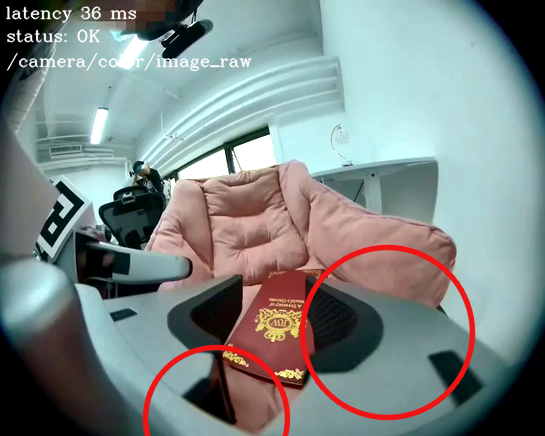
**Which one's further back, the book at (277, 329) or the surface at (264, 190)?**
The surface at (264, 190)

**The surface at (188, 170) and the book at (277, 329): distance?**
331.2 centimetres

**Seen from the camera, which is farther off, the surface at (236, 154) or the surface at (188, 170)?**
The surface at (188, 170)

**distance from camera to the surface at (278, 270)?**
43.0 centimetres

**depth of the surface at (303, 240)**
47.4 centimetres

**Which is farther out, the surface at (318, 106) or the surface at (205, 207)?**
The surface at (318, 106)

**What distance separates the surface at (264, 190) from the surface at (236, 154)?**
196.6 centimetres

